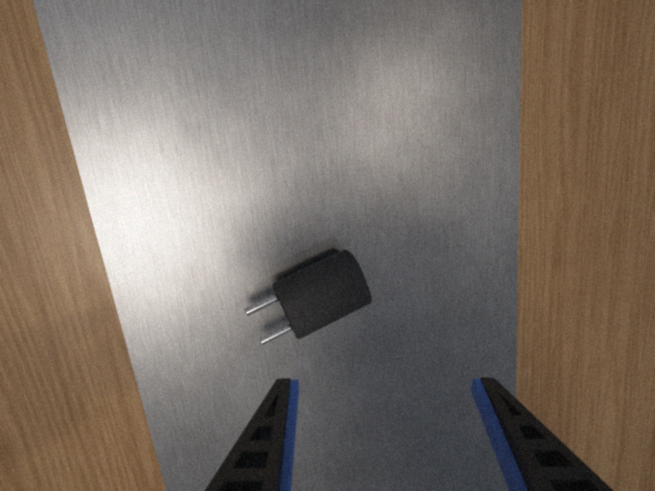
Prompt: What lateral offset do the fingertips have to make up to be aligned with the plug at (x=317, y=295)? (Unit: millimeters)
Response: left by 20 mm

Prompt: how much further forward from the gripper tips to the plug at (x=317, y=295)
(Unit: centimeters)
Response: 9.0 cm

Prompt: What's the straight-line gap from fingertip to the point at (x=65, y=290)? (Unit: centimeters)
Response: 16.8 cm

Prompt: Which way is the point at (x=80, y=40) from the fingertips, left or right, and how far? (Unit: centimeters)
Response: left by 12.2 cm

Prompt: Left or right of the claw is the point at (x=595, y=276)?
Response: right

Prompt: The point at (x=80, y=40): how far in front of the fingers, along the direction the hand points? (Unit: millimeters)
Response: 118 mm

